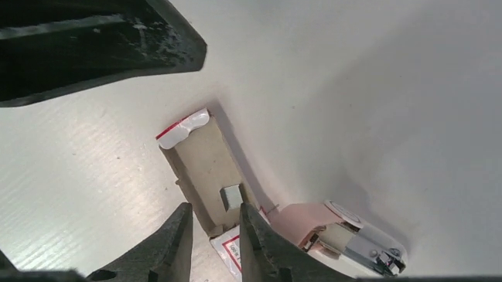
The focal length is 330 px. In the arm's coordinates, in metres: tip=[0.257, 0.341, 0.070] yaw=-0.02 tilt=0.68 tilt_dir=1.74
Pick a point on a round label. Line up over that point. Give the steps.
Round label: pixel (340, 211)
Going straight down, the gripper lands at: (230, 175)
Offset right in the picture ≈ 0.066 m
Offset up in the picture ≈ -0.016 m
Picture right, in the arm's axes = (cos(yaw), sin(yaw)) = (cos(-0.02), sin(-0.02)) = (1.000, -0.020)
Picture up, in the arm's axes = (-sin(yaw), cos(yaw)) = (0.020, 1.000)
Move = offset right * picture right + offset up * picture up = 0.066 * (1.000, -0.020) + (-0.016) * (0.020, 1.000) = (0.066, -0.017) m
Target = tip + move = (0.257, 0.341) + (0.066, -0.017) = (0.323, 0.324) m
Length of the move = sqrt(0.066^2 + (-0.017)^2) = 0.068 m
Lined up before moving (within 0.02 m)? 0.068 >= 0.02, so no
